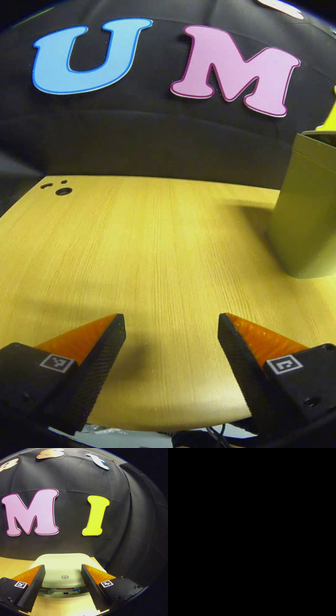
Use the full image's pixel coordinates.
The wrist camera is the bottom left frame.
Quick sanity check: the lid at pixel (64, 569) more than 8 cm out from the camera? Yes.
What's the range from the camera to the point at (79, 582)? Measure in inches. About 4.9 in.
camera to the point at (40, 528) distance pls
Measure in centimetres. About 38.3 cm.
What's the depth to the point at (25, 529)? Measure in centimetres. About 34.4 cm.
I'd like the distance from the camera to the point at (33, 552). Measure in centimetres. About 44.6 cm.
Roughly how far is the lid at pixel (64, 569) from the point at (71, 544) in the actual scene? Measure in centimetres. About 34.3 cm.
